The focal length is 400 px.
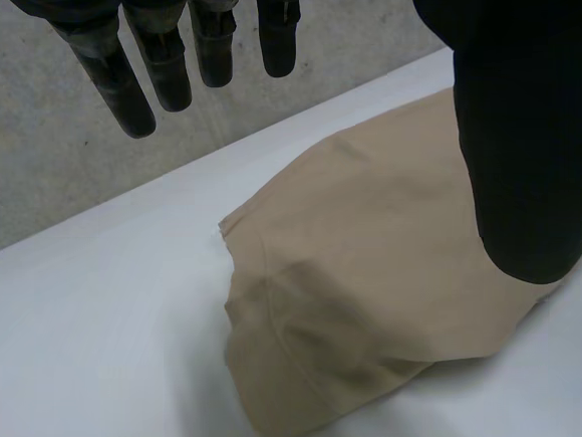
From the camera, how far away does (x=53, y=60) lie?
595 millimetres

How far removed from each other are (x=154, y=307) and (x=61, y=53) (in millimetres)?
484

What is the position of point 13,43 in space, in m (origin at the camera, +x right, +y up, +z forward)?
(-0.401, 0.252, 0.569)

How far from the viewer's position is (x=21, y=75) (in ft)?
1.914

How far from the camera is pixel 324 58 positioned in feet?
2.565

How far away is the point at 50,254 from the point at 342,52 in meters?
0.633

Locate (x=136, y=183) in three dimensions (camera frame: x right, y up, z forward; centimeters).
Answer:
(-27.3, 6.2, 69.7)

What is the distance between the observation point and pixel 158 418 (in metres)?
0.220

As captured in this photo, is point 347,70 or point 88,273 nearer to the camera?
point 88,273

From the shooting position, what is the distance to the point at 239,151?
2.263 feet

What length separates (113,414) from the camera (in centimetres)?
23.3

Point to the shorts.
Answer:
[371,271]

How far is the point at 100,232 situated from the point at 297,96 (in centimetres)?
45.0

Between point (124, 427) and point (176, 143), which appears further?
point (176, 143)

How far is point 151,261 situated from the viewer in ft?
1.316

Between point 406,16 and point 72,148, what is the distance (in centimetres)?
70.4

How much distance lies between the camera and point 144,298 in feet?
1.119

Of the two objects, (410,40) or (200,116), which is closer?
(200,116)
